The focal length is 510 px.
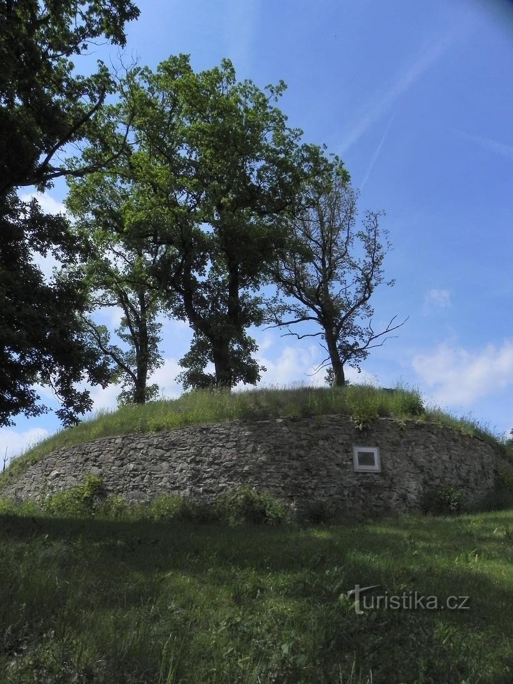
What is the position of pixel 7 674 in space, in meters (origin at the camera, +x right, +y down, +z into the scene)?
(-1.85, 2.47, 3.79)

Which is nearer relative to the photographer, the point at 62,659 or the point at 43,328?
the point at 62,659

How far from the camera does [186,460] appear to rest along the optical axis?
14.2 metres

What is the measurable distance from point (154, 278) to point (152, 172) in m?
4.66

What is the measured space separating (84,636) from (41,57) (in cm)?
1288

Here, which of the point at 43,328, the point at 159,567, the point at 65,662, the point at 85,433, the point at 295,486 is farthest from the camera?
the point at 85,433

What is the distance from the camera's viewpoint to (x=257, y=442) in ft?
46.0

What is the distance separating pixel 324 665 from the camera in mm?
4453

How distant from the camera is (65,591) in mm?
5434

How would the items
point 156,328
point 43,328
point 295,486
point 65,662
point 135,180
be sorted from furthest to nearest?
point 156,328, point 135,180, point 295,486, point 43,328, point 65,662

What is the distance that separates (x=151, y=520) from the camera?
12.6 meters

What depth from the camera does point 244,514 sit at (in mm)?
12492

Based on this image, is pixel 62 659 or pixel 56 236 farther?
pixel 56 236

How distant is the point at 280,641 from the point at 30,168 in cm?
1168

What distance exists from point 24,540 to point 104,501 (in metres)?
6.07

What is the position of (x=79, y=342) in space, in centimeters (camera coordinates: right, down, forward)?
(-417, 0, 1208)

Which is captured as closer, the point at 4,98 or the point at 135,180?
the point at 4,98

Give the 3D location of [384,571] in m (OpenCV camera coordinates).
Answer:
(1.70, 3.04, 6.78)

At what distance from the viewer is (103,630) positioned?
178 inches

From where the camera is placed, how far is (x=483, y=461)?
53.4 feet

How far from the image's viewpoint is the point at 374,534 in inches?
397

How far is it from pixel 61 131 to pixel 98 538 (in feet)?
32.4

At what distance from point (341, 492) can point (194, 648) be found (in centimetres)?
947
